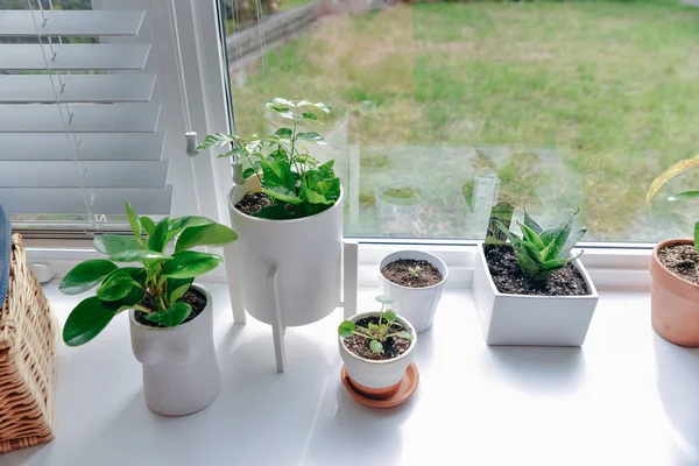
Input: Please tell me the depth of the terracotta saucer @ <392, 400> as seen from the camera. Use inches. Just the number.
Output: 39.8
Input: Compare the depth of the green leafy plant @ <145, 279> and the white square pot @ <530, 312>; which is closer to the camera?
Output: green leafy plant
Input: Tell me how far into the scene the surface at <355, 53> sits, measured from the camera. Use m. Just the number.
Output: 1.116
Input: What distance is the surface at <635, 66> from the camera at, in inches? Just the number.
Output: 44.2
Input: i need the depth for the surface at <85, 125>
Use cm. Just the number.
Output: 107.3
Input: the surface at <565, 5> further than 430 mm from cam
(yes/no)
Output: yes
